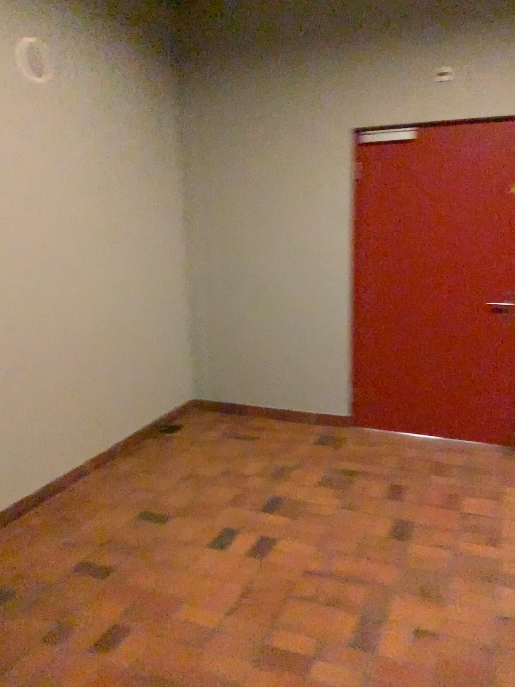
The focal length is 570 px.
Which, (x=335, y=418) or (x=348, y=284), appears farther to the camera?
(x=335, y=418)

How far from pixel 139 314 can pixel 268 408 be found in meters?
1.33

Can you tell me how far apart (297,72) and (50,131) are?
1798mm

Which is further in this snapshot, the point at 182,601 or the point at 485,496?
the point at 485,496

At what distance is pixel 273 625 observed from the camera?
226 centimetres

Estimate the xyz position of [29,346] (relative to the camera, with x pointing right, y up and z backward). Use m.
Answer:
(-1.25, -0.06, -3.15)

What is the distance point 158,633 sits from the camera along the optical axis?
223 centimetres

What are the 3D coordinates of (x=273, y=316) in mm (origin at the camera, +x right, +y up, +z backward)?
(135, 151, -4480)

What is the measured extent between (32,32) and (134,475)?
2.60 meters

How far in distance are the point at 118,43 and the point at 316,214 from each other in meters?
1.72

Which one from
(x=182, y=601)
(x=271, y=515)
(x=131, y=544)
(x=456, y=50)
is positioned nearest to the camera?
(x=182, y=601)

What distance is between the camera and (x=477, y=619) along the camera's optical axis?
2.30 m

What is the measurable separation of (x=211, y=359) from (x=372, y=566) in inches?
96.6

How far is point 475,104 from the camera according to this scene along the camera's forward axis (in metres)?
3.66

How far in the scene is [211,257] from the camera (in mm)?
4570

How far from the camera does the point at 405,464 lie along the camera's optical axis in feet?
12.2

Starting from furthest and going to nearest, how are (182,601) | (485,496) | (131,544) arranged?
(485,496), (131,544), (182,601)

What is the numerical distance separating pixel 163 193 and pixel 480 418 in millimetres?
2831

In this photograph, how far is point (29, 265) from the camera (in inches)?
122

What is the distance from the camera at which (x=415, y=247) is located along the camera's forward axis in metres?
3.98

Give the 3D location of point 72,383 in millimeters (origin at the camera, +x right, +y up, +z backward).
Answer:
(-1129, -293, -3506)

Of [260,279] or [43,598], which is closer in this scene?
[43,598]

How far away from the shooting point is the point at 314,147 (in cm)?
410
